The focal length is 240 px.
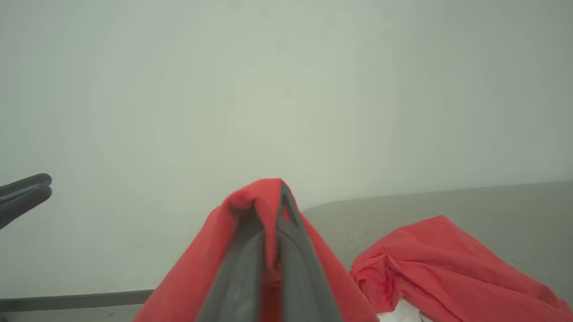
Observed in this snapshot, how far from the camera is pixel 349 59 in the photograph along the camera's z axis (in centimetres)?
51.0

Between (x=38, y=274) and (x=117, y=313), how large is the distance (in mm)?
242

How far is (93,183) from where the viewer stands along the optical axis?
54.4 cm

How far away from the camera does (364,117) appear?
1.800 ft

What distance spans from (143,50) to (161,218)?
0.376 metres

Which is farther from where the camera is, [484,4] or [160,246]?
[160,246]

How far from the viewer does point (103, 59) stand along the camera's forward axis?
0.472m

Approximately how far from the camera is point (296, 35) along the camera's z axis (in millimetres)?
491

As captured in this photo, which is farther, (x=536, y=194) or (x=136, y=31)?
(x=536, y=194)

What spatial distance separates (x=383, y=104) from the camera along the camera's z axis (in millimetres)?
542

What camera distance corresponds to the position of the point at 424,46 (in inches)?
20.07

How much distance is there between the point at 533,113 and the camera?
566mm

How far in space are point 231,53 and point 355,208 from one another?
1.372 feet

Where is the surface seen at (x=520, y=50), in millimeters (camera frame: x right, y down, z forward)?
(500, -236, 520)

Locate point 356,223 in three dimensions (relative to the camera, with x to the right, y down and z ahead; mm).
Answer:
(141, 125, 477)

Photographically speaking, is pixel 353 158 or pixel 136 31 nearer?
pixel 136 31

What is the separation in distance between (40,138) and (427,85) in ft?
2.771

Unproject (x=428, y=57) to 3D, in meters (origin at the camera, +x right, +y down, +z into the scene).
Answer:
(0.293, -0.213, 0.517)

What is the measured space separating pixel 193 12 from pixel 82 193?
0.475 meters

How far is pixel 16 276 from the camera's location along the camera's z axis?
592 mm

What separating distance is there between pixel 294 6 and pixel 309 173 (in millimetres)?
340
